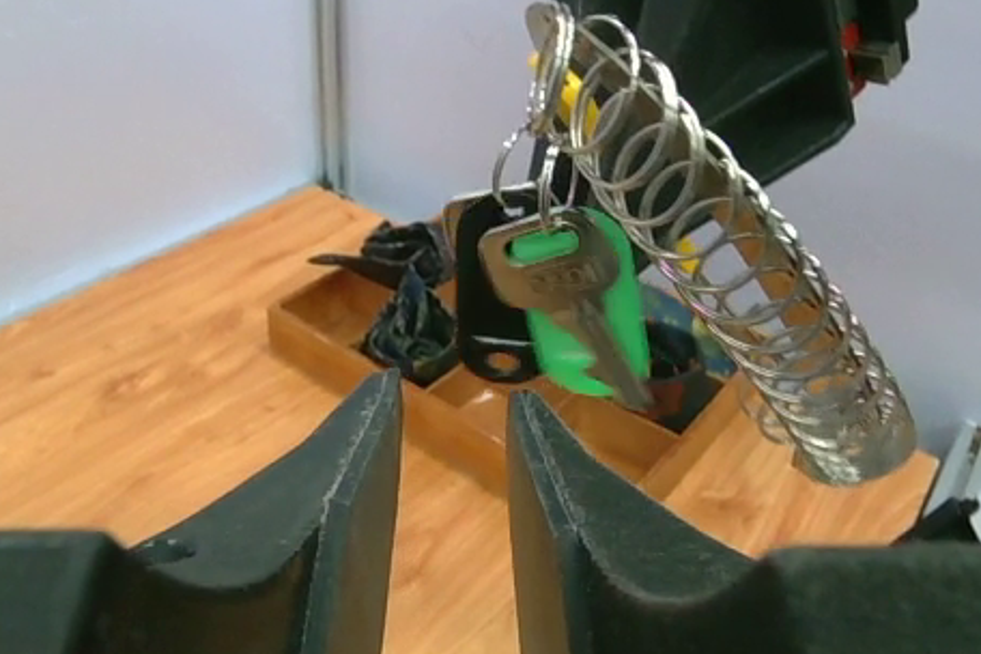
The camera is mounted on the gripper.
| axial distance tip to the silver key near 553,293 | 0.7 in. |
| forward reach from the gripper tips to the green tag near 622,291 | 0.7 in. |
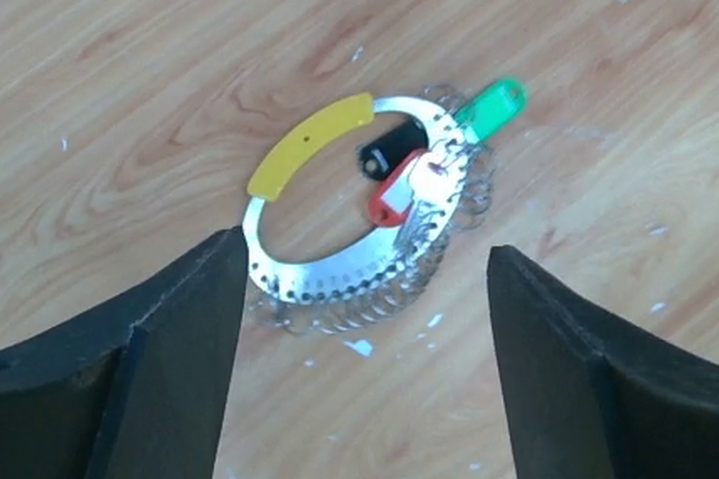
| axial distance tip to the yellow tag near 310,143 | 6.0 in. |
| forward reach from the gripper tips to the red-tagged key | 5.3 in. |
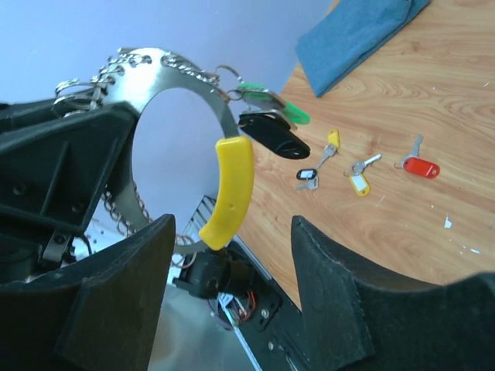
| axial distance tip to the keys | 9.0 in. |
| forward reach from the gripper tips to the yellow sleeve | 0.5 in. |
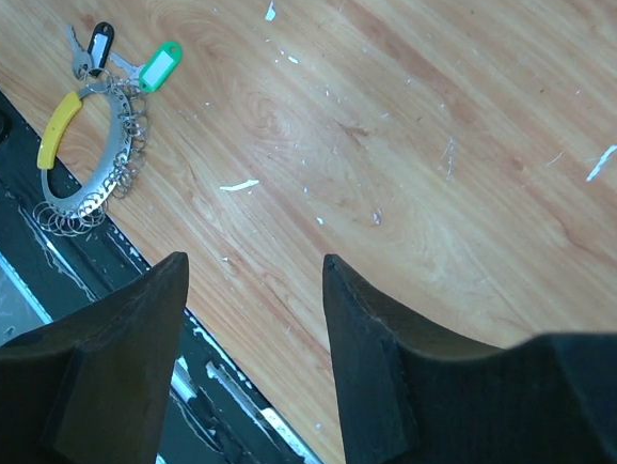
| axial distance tip to the black-headed key near 99,40 | 10.8 in. |
| forward reach from the gripper tips to the green tag near 160,66 | 9.4 in. |
